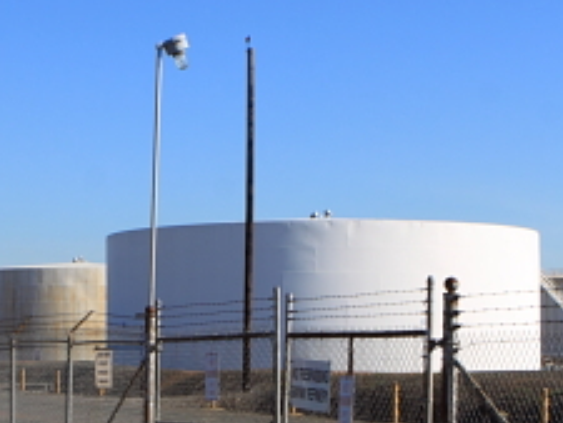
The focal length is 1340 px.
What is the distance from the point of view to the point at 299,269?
180 ft

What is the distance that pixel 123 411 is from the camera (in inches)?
1359

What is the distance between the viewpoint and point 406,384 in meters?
35.9

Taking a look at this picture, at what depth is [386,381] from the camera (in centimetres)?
3646

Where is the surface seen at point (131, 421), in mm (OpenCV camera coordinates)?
(-3456, 4841, 30619)

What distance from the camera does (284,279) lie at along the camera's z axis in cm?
5498

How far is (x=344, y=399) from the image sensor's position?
10005 mm

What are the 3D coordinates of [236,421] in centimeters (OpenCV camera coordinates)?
(-106, 496, 3150)

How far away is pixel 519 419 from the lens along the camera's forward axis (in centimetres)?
3077

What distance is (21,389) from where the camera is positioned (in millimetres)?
53879

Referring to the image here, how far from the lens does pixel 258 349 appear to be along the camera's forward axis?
52.7 metres
